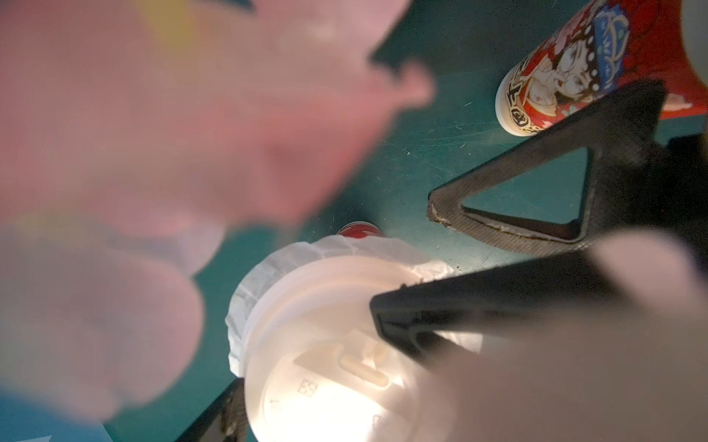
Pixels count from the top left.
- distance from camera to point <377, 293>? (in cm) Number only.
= 9.0
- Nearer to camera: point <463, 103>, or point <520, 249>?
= point <520, 249>
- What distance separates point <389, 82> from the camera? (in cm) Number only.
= 24.0
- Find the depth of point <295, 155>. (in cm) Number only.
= 25.5
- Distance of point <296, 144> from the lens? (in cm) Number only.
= 25.3
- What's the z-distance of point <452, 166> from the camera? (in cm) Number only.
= 25.2
